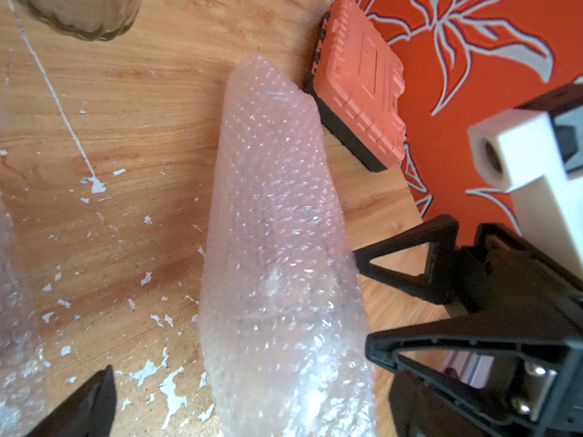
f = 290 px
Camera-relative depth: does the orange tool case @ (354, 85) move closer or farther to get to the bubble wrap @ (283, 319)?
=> closer
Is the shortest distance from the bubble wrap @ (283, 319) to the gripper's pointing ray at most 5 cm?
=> Yes
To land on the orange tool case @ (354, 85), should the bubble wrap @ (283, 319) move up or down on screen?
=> up
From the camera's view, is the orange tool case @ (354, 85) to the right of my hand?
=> Yes
